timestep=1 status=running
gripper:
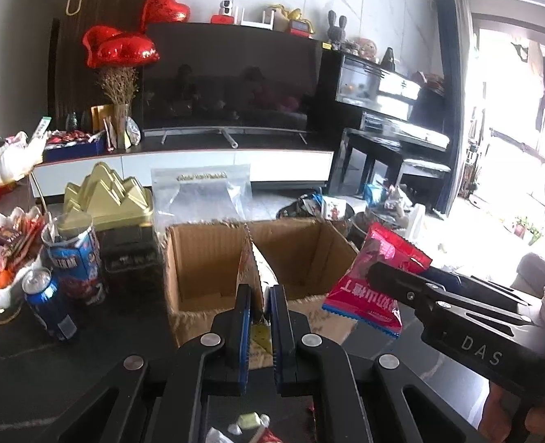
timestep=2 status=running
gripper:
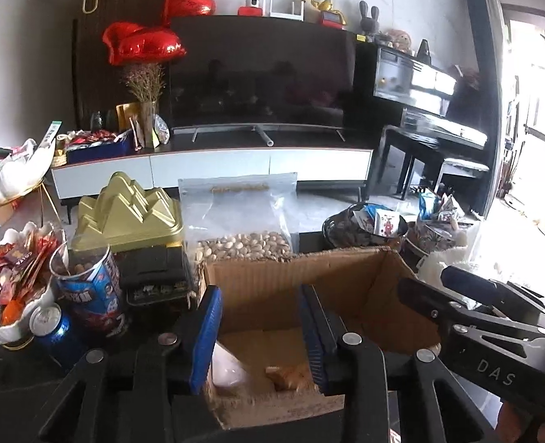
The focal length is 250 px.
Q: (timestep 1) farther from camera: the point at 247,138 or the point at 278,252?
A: the point at 247,138
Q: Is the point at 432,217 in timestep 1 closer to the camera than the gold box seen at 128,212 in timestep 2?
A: no
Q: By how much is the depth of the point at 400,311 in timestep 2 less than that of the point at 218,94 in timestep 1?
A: 116 centimeters
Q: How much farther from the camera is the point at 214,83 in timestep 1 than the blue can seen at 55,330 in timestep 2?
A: 119 centimeters
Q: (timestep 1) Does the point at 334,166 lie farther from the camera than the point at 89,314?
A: yes
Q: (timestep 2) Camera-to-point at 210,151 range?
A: 122 centimeters
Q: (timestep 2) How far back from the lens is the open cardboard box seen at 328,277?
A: 30 centimeters
